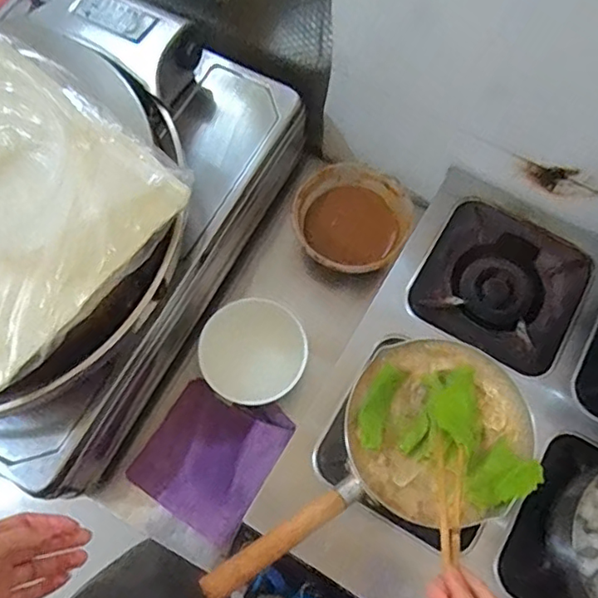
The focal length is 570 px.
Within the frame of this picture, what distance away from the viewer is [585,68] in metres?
0.629

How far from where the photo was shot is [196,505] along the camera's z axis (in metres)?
0.699

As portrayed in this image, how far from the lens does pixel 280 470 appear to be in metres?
0.621

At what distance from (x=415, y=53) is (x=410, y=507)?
1.671ft

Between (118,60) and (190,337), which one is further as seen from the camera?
(190,337)

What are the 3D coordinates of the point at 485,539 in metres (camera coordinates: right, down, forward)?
(0.195, 0.251, 0.594)

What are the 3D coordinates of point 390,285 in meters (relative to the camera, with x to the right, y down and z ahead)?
(0.111, -0.017, 0.687)

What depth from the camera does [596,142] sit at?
2.139 feet

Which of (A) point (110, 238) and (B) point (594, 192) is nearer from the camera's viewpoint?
(A) point (110, 238)

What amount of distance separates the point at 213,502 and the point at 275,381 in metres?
0.164

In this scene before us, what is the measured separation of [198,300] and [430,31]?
0.424 m

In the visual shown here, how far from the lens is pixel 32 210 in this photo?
1.761 ft

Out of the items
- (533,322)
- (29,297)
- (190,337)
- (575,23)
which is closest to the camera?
(29,297)

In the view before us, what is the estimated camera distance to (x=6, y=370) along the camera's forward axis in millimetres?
493

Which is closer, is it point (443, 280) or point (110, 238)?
point (110, 238)

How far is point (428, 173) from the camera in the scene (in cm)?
76.5

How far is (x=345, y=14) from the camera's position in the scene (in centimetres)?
64.4

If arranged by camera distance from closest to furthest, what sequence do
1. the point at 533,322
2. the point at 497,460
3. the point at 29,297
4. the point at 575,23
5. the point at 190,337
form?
1. the point at 29,297
2. the point at 497,460
3. the point at 575,23
4. the point at 533,322
5. the point at 190,337

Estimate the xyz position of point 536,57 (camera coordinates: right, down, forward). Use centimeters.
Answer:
(26.8, -27.3, 64.4)

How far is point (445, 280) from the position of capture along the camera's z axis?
2.294ft

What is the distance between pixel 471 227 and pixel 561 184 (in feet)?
0.373

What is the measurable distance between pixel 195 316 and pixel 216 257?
88mm

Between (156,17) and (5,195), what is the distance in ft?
0.964
